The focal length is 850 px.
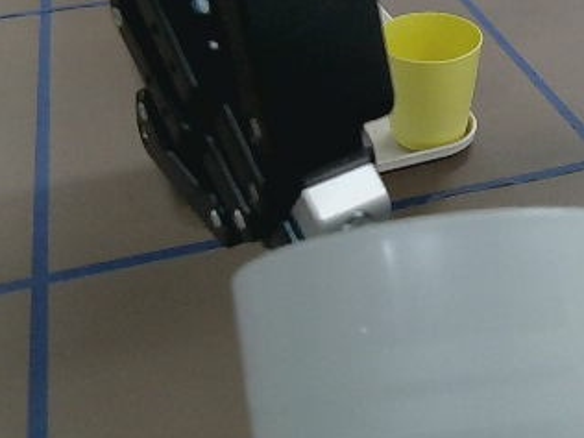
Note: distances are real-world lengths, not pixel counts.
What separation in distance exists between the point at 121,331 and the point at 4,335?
0.220 ft

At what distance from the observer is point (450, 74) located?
23.02 inches

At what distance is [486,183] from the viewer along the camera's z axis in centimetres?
59.4

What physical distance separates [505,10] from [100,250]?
0.456 metres

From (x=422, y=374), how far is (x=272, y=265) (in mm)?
35

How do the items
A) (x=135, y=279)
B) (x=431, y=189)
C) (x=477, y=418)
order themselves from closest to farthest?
(x=477, y=418) < (x=135, y=279) < (x=431, y=189)

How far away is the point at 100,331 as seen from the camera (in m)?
0.522

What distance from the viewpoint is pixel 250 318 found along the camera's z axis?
16.0 cm

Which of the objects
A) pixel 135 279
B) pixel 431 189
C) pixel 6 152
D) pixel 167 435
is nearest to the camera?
pixel 167 435

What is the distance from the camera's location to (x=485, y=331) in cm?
13.2

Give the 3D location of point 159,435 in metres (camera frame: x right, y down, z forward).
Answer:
(-0.066, 0.110, 0.459)

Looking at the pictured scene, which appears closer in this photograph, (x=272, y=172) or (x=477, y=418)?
(x=477, y=418)

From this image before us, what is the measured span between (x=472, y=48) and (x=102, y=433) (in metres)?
0.352

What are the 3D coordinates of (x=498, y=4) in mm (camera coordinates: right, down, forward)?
(202, -211, 815)

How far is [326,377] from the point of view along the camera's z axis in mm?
142

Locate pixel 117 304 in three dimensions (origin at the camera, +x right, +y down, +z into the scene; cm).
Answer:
(-10.4, 5.1, 53.8)

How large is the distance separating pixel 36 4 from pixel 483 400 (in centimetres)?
84.3

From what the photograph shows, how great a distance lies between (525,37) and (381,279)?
0.674 meters

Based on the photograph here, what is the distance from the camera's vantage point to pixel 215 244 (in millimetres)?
572

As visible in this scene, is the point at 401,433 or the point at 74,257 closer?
the point at 401,433

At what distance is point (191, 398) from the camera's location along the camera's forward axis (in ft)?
1.557

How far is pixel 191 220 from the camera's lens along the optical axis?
594 millimetres

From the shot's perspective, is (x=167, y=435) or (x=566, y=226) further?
(x=167, y=435)
